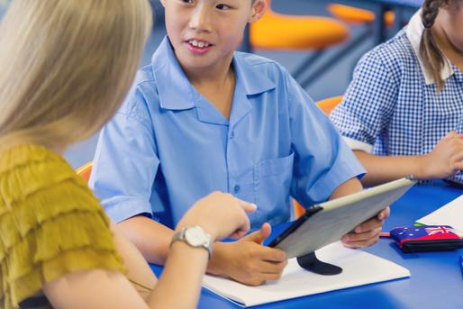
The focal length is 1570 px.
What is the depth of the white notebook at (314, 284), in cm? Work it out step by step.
Edges: (208, 290), (383, 258)
Physical span ~ 30.3 cm
Span in the image = sqrt((383 - 208)**2 + (290 - 258)**2) = 178 px
Depth = focal length * physical span / span in the image = 1570 * 30.3 / 178 = 267.3 cm
